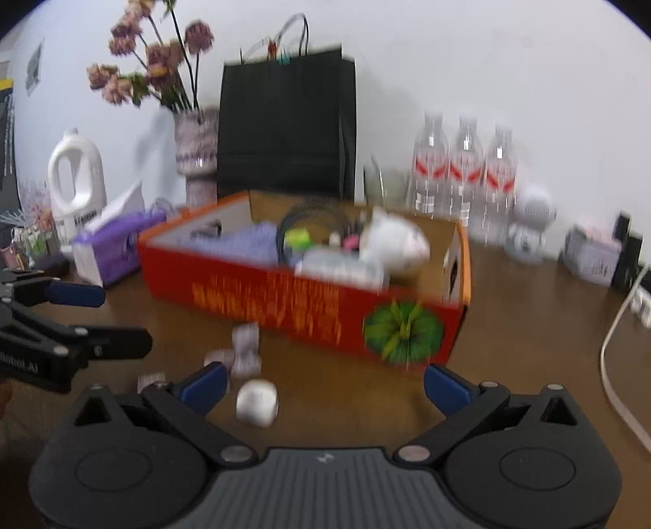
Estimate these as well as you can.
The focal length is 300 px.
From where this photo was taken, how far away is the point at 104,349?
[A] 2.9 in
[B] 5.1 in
B
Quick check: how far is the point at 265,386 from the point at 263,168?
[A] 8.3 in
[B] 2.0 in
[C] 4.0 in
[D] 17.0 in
D
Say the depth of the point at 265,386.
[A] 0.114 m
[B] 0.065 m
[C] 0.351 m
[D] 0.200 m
D
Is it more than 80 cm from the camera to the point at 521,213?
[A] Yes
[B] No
B
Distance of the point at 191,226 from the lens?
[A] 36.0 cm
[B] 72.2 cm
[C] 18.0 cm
A
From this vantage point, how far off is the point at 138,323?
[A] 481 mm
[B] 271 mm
B
